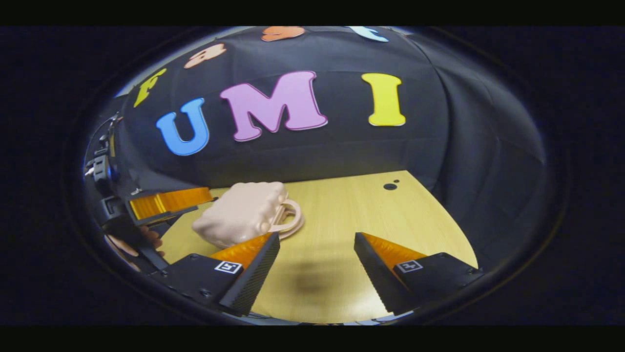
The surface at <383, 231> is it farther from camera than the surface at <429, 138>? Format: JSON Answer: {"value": false}
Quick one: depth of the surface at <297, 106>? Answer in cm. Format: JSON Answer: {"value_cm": 50.4}
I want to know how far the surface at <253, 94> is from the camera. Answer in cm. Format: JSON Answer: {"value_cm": 47.0}
